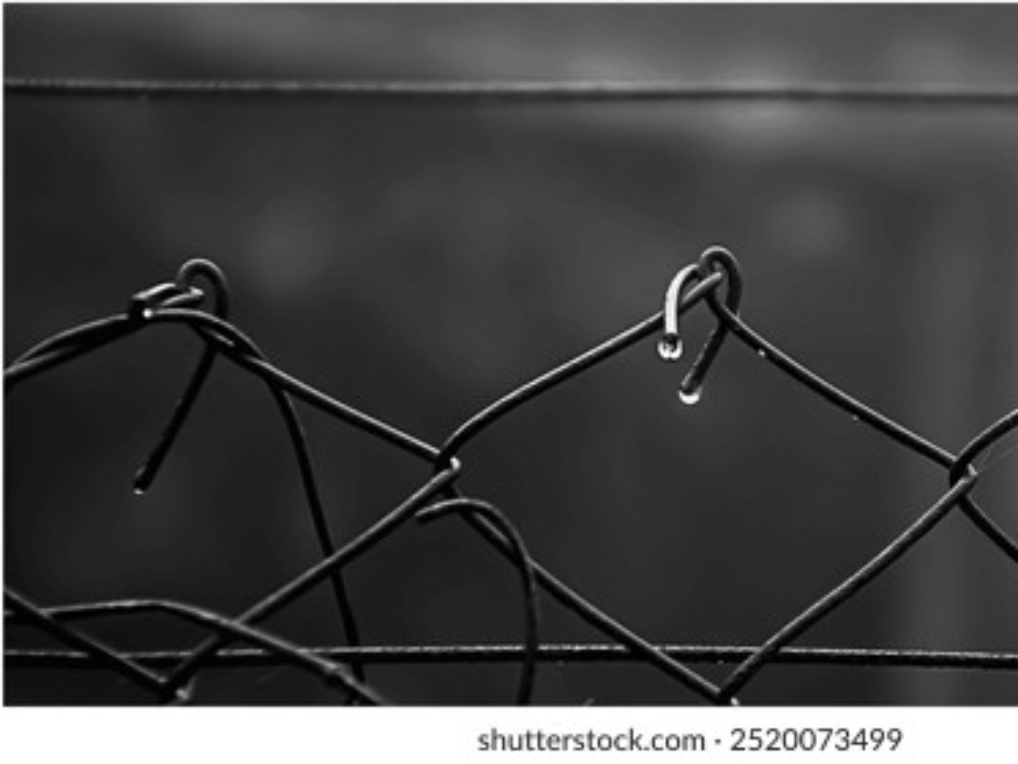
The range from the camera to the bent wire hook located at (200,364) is 0.31 m.
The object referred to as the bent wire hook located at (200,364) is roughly 0.03 m long.
